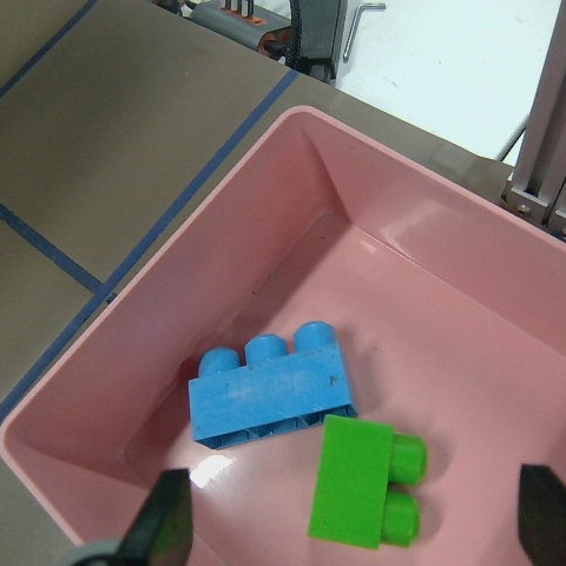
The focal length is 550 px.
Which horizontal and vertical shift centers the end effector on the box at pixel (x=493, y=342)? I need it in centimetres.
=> 10.1 right; 0.0 up
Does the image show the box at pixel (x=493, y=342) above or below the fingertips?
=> above
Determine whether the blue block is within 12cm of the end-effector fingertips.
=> no
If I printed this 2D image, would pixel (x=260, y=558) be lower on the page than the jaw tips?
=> yes
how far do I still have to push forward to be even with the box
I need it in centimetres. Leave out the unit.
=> 18.3
